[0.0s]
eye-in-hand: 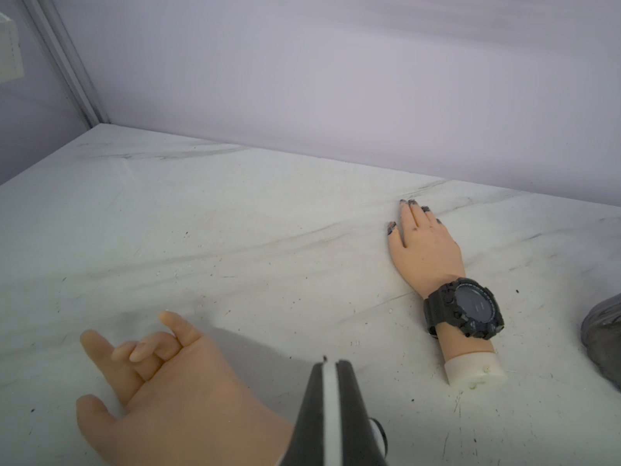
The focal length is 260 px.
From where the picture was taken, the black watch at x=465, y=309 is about two hundred twenty-six millimetres away.
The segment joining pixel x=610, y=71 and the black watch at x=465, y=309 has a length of four hundred sixteen millimetres.
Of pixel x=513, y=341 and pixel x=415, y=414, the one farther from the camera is pixel x=513, y=341.
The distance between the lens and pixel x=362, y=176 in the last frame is four hundred sixty-one millimetres.
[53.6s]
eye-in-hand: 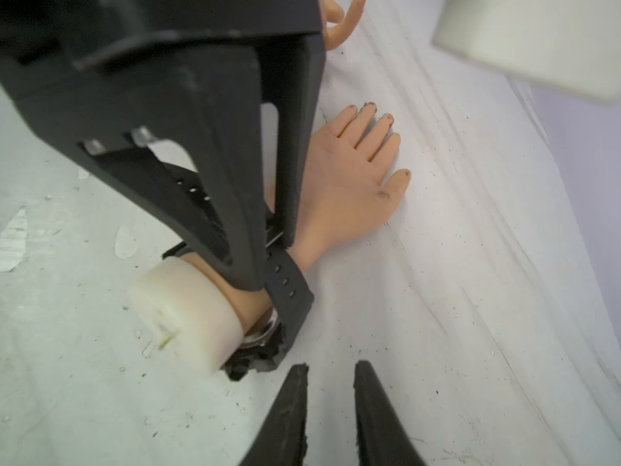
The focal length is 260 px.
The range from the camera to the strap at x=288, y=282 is one hundred eighteen millimetres.
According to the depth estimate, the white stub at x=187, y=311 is ninety-eight millimetres from the camera.
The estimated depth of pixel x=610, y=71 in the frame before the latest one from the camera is three hundred thirty-six millimetres.
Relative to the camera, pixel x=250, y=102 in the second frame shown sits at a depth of sixty-three millimetres.
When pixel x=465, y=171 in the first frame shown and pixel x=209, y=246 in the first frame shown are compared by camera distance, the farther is pixel x=465, y=171 in the first frame shown.
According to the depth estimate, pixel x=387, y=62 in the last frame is three hundred six millimetres from the camera.
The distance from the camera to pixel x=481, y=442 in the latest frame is two hundred sixteen millimetres.
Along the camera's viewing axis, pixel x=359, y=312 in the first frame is two hundred ninety-two millimetres out.
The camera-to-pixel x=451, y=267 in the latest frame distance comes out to two hundred fifty-five millimetres.
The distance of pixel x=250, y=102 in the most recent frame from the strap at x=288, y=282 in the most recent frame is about seventy-four millimetres.
